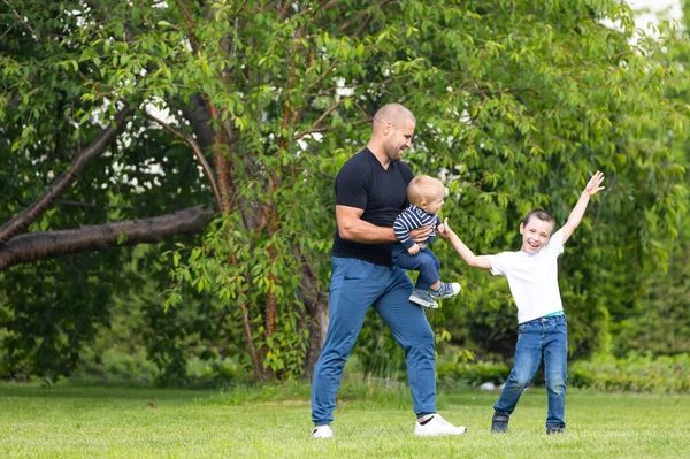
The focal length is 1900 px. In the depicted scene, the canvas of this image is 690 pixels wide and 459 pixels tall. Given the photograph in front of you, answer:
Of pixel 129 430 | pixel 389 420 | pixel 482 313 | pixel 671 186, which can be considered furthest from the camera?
pixel 482 313

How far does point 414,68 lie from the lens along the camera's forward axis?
764 inches

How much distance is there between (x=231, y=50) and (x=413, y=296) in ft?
27.9

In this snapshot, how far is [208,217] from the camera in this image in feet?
76.9

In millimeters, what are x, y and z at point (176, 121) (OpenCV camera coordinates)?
(-2050, -1315, 23074)

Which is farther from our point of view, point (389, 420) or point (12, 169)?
point (12, 169)

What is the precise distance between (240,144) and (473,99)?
8.77ft

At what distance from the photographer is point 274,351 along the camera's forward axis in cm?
2046

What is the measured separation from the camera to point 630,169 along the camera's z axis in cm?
2421

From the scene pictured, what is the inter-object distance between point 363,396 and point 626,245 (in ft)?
20.4

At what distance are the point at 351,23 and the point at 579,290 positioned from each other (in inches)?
340

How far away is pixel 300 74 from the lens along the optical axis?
62.9 ft

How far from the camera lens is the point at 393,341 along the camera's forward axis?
22.6 metres

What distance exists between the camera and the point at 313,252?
19958mm

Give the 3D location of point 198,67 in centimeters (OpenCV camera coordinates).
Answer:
(-139, -153, 1794)

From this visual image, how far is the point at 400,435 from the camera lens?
1225 cm

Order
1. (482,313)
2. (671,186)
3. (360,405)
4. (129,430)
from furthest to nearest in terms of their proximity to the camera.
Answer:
(482,313) > (671,186) > (360,405) > (129,430)

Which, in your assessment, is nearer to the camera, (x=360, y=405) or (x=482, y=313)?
(x=360, y=405)

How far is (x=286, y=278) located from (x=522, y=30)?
399 centimetres

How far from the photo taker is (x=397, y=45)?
19.9 meters

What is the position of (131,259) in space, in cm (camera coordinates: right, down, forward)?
(-323, 45, 2875)

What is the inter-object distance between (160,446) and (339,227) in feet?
5.61

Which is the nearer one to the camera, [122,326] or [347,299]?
[347,299]
